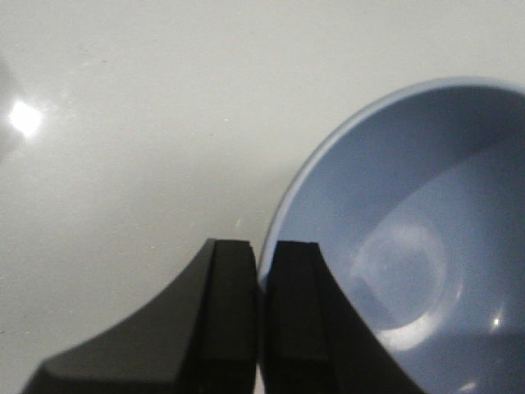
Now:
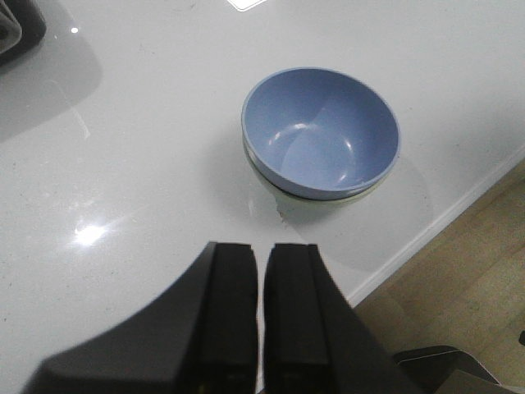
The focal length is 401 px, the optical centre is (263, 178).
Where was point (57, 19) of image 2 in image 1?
out of view
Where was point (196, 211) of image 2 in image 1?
hidden
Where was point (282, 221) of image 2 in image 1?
hidden
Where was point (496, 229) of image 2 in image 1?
hidden
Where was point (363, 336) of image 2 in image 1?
on the gripper
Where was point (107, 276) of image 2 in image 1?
out of view
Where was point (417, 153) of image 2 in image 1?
hidden
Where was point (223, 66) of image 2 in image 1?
[212, 86]
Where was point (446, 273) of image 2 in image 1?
hidden
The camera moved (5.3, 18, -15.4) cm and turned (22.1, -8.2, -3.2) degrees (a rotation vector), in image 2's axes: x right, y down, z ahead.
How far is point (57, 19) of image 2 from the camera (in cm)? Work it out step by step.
Match in image 1: out of view, so can't triangulate
Depth by eye ≈ 51.3 cm
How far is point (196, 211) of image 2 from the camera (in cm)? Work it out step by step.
Match in image 1: hidden, so can't triangulate
Depth by eye ≈ 37.7 cm
